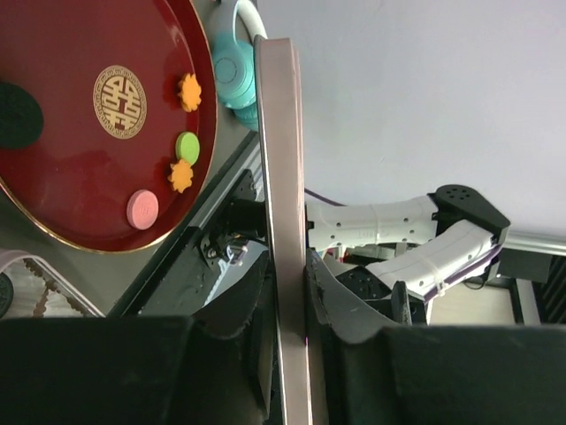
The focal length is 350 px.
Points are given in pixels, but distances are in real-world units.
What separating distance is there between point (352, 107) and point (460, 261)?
0.42 meters

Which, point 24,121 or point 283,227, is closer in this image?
point 283,227

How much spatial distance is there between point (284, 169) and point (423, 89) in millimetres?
661

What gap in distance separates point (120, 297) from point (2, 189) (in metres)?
0.20

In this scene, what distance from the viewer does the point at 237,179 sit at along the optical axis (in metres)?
0.61

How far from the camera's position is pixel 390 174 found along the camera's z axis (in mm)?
816

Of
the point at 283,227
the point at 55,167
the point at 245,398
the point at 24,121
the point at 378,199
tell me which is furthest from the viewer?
the point at 378,199

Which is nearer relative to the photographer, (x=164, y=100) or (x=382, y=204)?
(x=164, y=100)

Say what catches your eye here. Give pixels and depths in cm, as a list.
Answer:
- red plate (80, 213): 31.8 cm

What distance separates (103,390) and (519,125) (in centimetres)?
79.8

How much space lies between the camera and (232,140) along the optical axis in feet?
1.92

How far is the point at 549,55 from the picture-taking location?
1.871ft

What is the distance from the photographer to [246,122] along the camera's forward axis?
563mm

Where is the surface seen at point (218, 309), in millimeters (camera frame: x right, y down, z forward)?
(-17, 24, 85)

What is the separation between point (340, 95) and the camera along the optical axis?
0.72 m

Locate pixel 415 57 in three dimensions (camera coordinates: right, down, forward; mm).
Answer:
(237, -287, 636)

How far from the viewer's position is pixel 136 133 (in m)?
0.37

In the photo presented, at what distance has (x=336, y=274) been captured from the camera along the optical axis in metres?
0.41
